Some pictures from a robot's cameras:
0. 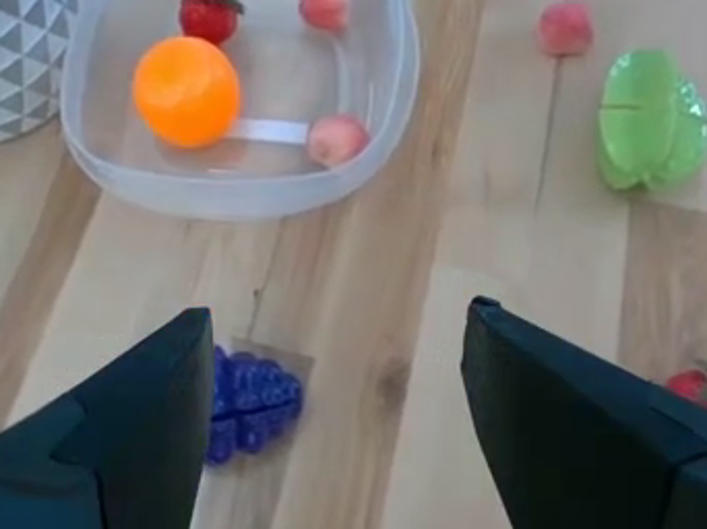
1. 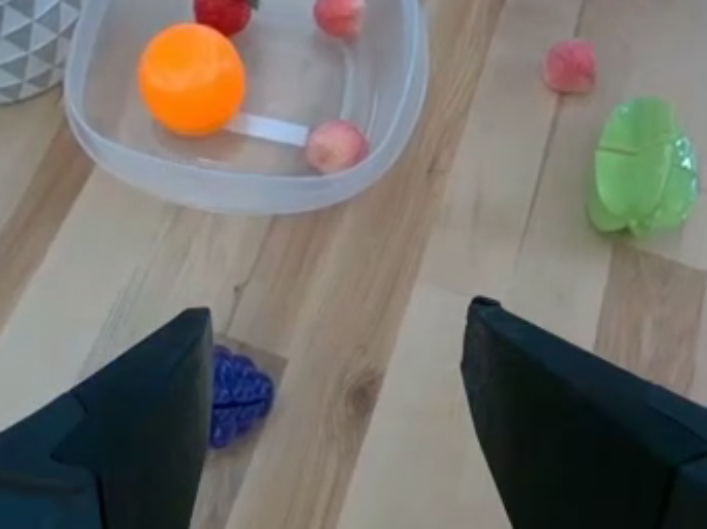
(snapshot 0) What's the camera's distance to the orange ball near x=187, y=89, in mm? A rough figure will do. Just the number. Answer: 321
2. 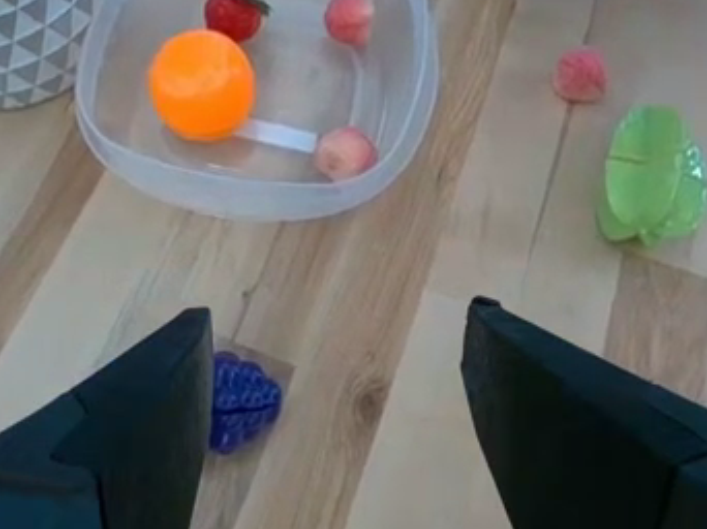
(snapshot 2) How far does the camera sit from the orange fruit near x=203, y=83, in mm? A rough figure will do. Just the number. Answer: 321
